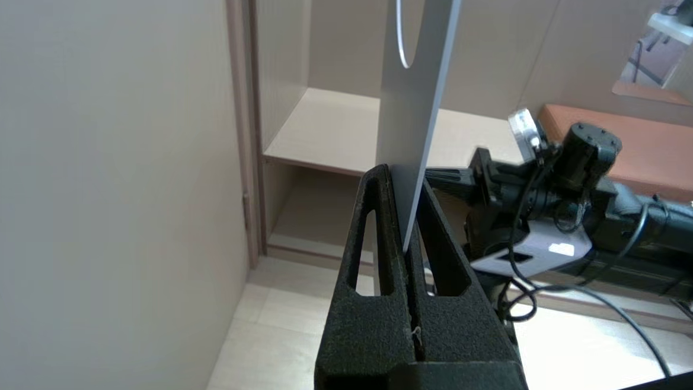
Along the camera's viewing axis, the spot at pixel <597, 193> is 16.7 in out.
Measured from the camera, the spot at pixel <564, 97> is 49.9 in away.
The z-distance from the camera to the spot at pixel <548, 102> is 50.5 in.
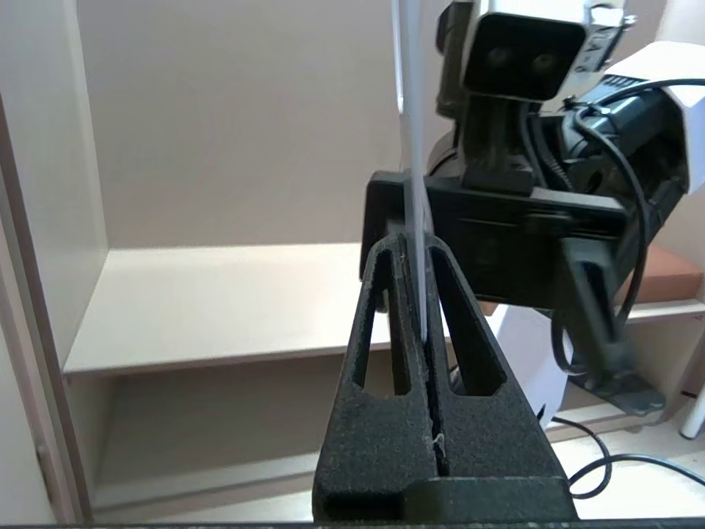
Along the camera's viewing axis, the spot at pixel <252, 343> is 35.8 in out.
Measured from the camera, the spot at pixel <324, 144> is 47.3 in away.
The z-distance from the camera to the spot at pixel <225, 31> is 40.6 in.
